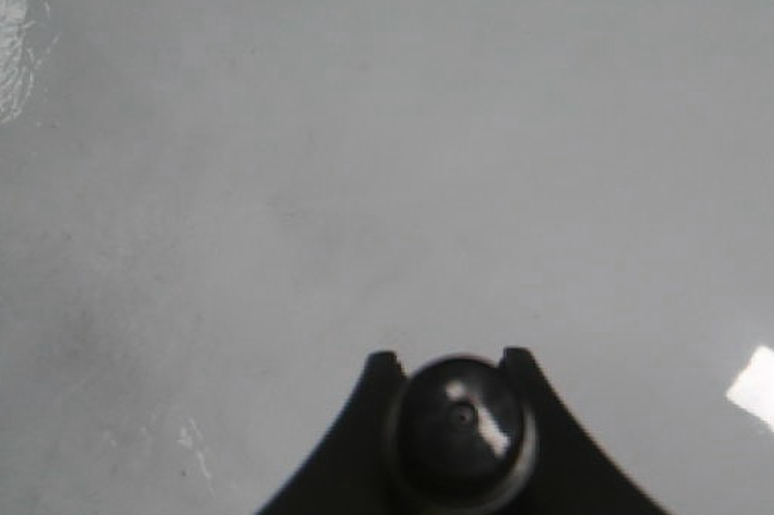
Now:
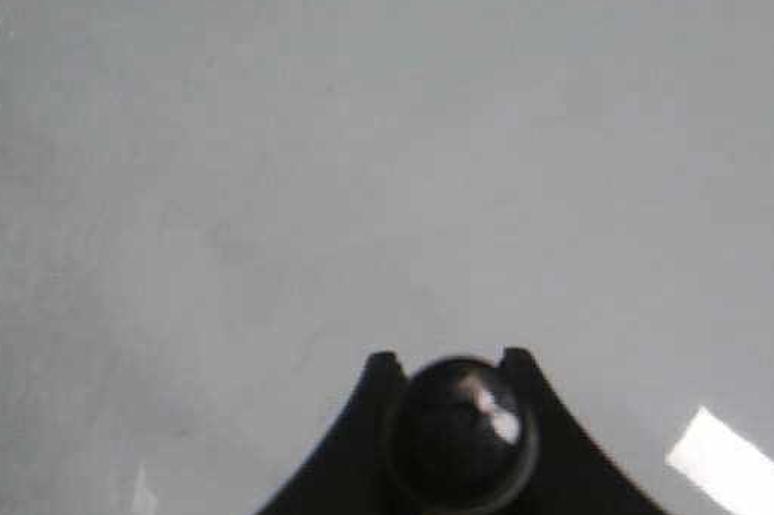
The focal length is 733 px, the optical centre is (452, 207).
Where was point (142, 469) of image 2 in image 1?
[233, 404]
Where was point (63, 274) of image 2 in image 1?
[146, 246]
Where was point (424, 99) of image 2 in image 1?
[447, 62]
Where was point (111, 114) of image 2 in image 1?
[169, 101]
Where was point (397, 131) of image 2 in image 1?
[425, 94]
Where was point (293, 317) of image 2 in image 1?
[348, 268]
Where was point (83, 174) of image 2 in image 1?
[151, 158]
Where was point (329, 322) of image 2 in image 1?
[379, 270]
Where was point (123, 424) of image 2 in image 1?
[213, 368]
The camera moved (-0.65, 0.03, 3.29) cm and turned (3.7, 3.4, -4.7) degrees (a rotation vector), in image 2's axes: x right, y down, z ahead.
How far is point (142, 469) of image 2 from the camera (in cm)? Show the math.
Match in image 1: (233, 404)
Lens distortion: small
Without the rotation = (233, 404) rotated by (-3.7, -3.4, 4.7) degrees = (162, 439)
Shift in y = 439 - 469 = -30 px
Pixels from centre = 439 - 207 = 232 px
Depth = (focal length * move down - pixels from centre * move ahead) / shift = (733 * 0.03 - 232 * 3.29) / (-30) = (21.99 - 763.28) / (-30) = -741.29 / (-30) = 24.7 cm
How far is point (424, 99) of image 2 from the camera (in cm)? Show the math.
Match in image 1: (447, 62)
Lens distortion: small
Without the rotation = (447, 62) rotated by (-3.7, -3.4, 4.7) degrees = (414, 109)
Shift in x = 414 - 424 = -10 px
Pixels from centre = 414 - 452 = -38 px
Depth = (focal length * move right - pixels from centre * move ahead) / shift = (733 * (-0.65) - (-38) * 3.29) / (-10) = (-476.45 - (-125.02)) / (-10) = -351.43 / (-10) = 35.1 cm
